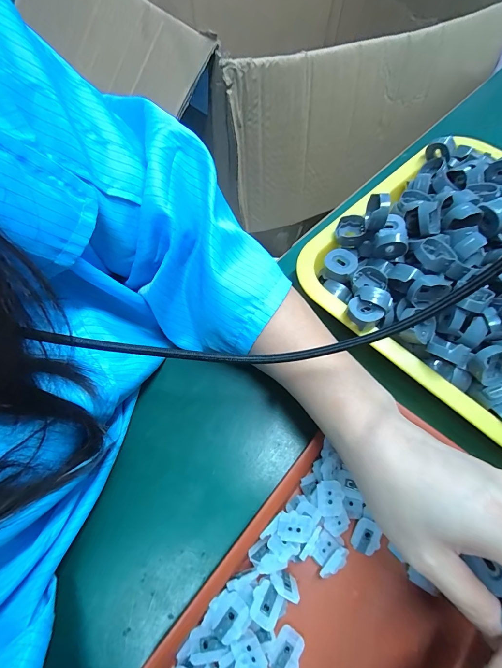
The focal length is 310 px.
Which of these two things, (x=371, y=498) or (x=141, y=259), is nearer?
(x=371, y=498)

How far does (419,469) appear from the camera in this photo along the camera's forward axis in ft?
0.498

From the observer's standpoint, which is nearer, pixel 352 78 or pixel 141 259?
pixel 141 259

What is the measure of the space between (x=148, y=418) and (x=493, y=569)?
0.750 ft

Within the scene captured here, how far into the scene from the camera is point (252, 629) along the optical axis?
17.8cm

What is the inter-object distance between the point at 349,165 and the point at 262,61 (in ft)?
0.637

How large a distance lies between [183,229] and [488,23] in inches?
21.74

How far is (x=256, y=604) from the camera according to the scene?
17.4 cm

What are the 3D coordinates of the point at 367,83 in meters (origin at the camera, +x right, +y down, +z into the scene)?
(0.145, -0.308, 0.377)

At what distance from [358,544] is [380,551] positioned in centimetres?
1.6

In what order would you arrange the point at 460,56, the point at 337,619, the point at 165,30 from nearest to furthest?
the point at 337,619, the point at 165,30, the point at 460,56

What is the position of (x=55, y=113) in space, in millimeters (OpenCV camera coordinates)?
(-97, -110, 161)

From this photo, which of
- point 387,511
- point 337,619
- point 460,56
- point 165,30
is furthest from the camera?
point 460,56

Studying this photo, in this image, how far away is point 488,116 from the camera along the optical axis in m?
0.516

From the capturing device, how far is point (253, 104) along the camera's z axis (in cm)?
34.5

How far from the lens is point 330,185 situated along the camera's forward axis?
1.523 feet

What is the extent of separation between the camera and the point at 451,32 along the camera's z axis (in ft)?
1.315

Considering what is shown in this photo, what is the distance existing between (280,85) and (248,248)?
23.2 centimetres

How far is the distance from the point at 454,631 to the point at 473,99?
2.360 ft

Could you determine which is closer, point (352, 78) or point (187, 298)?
point (187, 298)

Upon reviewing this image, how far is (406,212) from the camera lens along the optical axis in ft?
0.873

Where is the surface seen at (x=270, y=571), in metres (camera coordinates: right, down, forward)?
(0.012, 0.145, 0.185)

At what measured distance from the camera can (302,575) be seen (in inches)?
7.67
